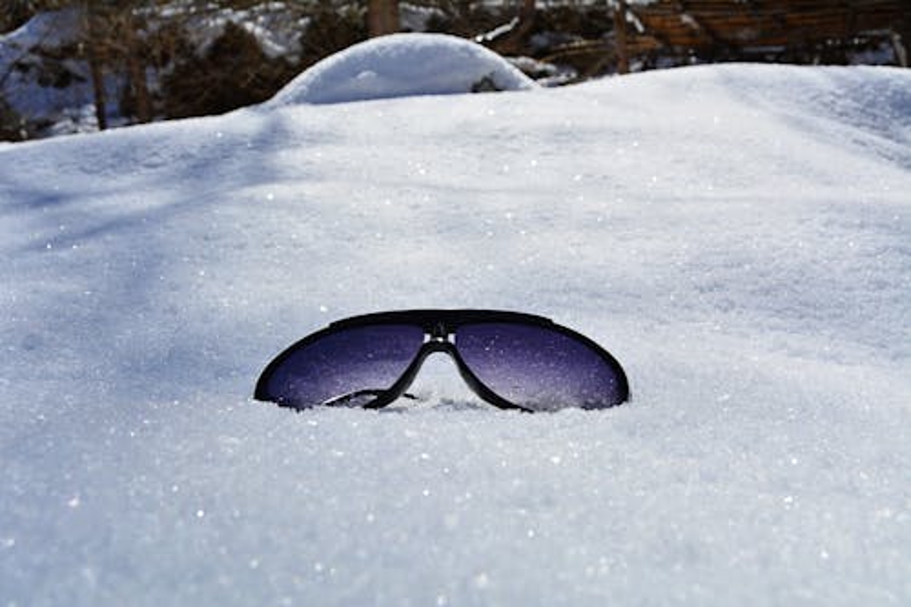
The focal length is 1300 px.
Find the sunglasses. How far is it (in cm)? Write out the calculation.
Position in the image: (467, 339)
Edges: (274, 361), (616, 361)
Span in the image = 616 - 274 = 342 px
Physical span ≈ 13.2 cm
Distance from the camera = focal length · physical span / span in the image = 1300 · 13.2 / 342 = 50.2 cm
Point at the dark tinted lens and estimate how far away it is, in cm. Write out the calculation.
Position in the image: (540, 367)
Edges: (456, 341), (625, 392)
Span in the image = √((625 - 456)² + (392 - 341)²) = 177 px
Physical span ≈ 6.8 cm
Distance from the camera = focal length · physical span / span in the image = 1300 · 6.8 / 177 = 49.9 cm
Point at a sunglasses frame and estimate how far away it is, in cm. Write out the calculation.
Position in the image: (440, 343)
Edges: (265, 369), (600, 347)
Span in the image = √((600 - 265)² + (369 - 347)²) = 336 px
Physical span ≈ 13.1 cm
Distance from the camera = focal length · physical span / span in the image = 1300 · 13.1 / 336 = 50.7 cm
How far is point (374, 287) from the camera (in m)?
0.65
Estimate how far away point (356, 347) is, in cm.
50.3
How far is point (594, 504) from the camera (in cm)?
37.9
